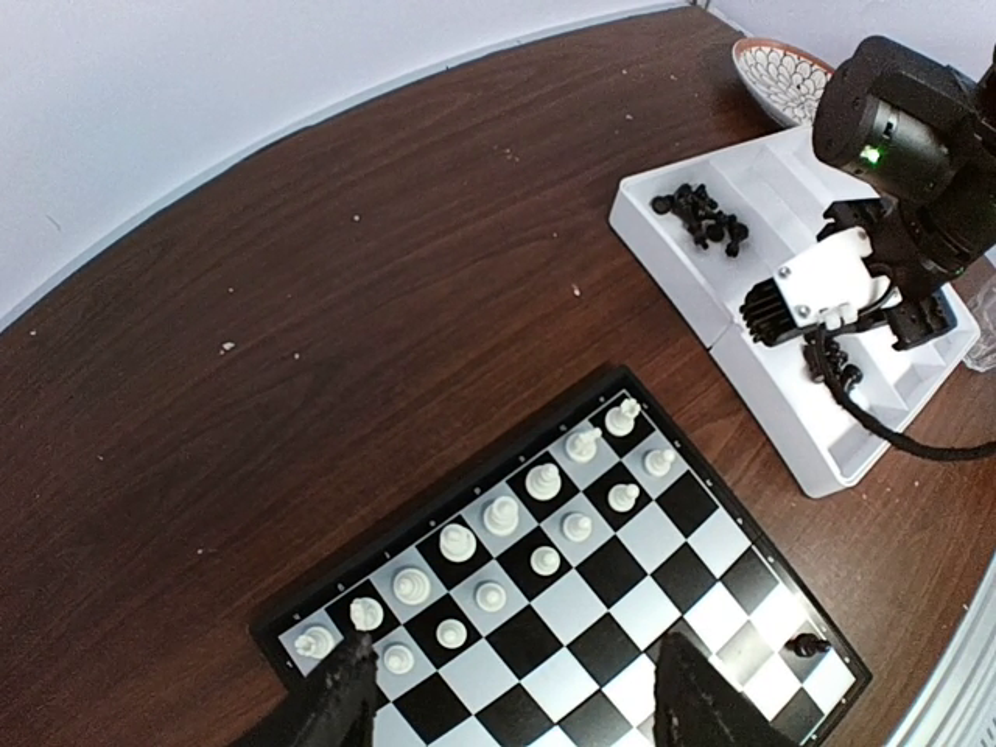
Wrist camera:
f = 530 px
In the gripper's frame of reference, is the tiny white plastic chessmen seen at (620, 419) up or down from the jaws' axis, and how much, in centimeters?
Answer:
down by 5.8
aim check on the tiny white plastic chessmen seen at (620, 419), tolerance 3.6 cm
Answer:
Nope
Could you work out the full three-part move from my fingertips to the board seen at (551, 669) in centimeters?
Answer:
right by 1.9, down by 15.8, forward by 10.8
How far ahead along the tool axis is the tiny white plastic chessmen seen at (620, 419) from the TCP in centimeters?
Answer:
21.4
